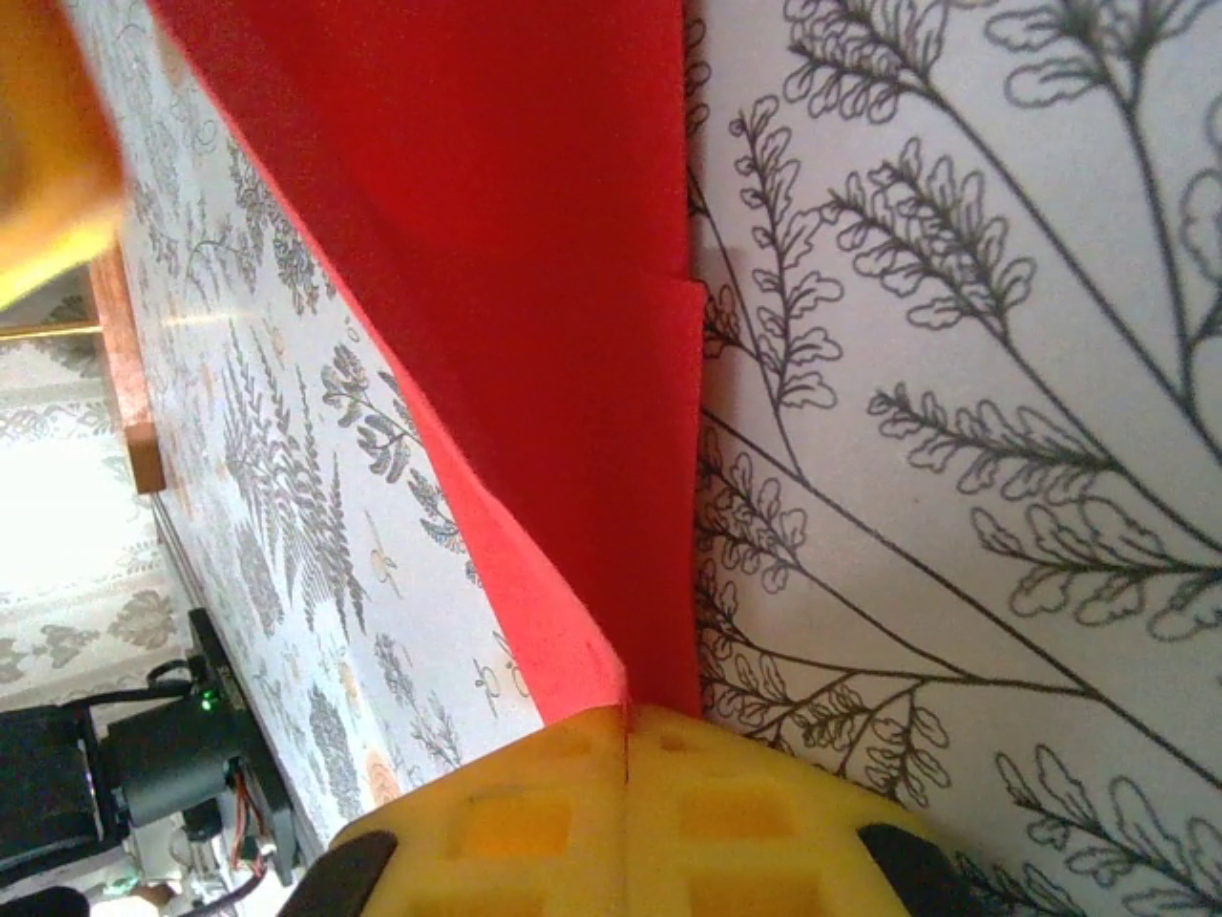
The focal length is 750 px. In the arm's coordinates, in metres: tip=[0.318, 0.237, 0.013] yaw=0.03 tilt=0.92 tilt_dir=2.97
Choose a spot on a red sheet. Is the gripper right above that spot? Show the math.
Red sheet: at (472, 161)
Where the gripper would land: (654, 727)
Error right in the picture ≈ -0.012 m
Error up in the picture ≈ 0.068 m
Picture right, in the arm's axes = (cos(yaw), sin(yaw)) = (cos(0.03), sin(0.03)) = (1.000, 0.030)
Picture up, in the arm's axes = (-sin(yaw), cos(yaw)) = (-0.030, 1.000)
Move = error right × picture right + error up × picture up = -0.012 × (1.000, 0.030) + 0.068 × (-0.030, 1.000) = (-0.014, 0.068) m
New position = tip + move = (0.318, 0.237) + (-0.014, 0.068) = (0.304, 0.305) m
Length of the move = √((-0.014)² + 0.068²) = 0.069 m
Lined up (within 0.02 m)? 0.069 ≥ 0.02, so no
